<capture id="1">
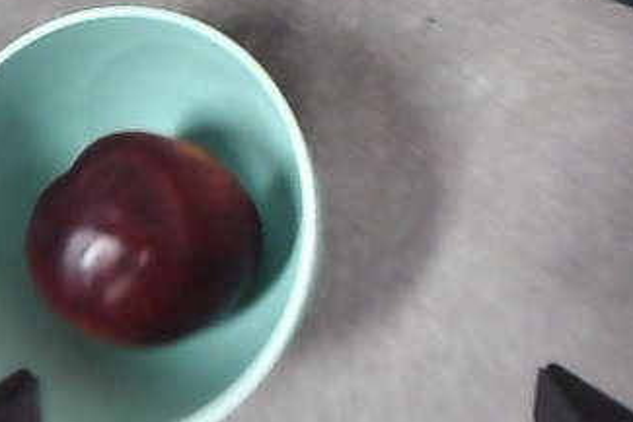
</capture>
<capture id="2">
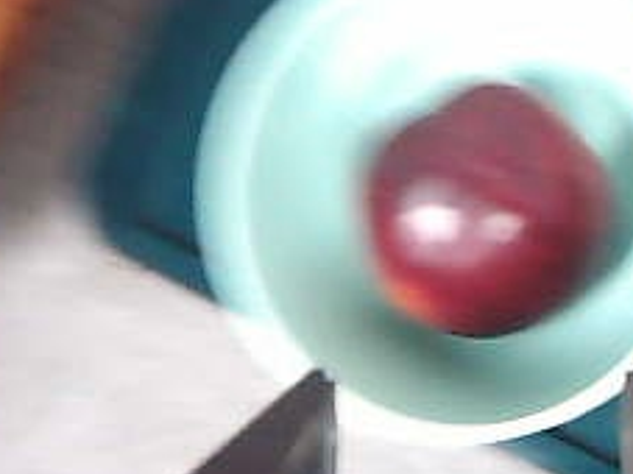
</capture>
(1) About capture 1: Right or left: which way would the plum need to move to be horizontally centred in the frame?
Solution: right
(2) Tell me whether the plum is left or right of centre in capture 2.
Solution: right
